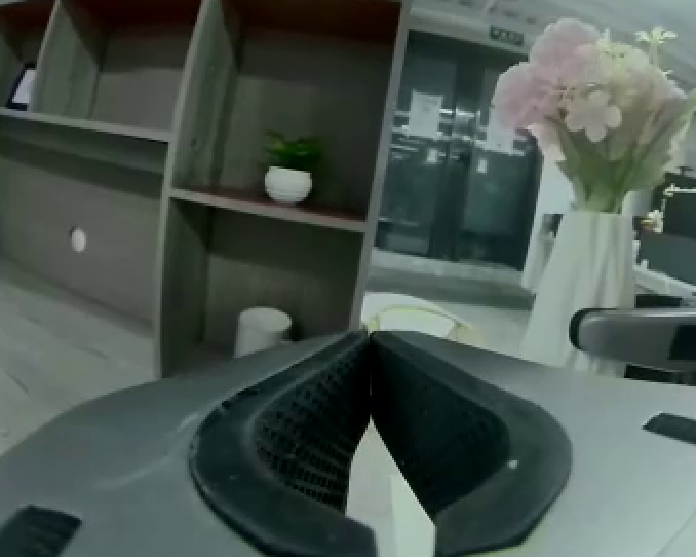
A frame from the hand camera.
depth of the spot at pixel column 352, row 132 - 43 cm
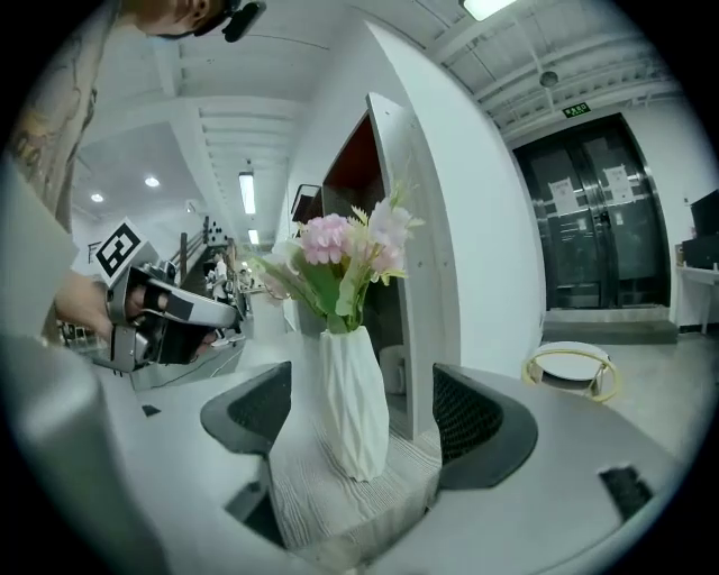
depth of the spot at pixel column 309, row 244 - 12 cm
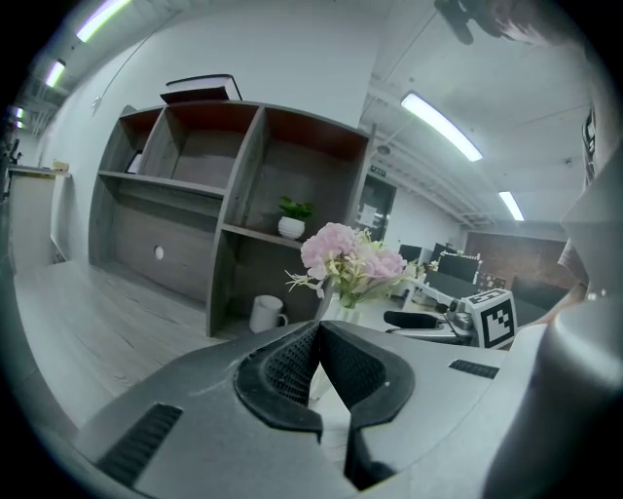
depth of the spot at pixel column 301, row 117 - 26 cm
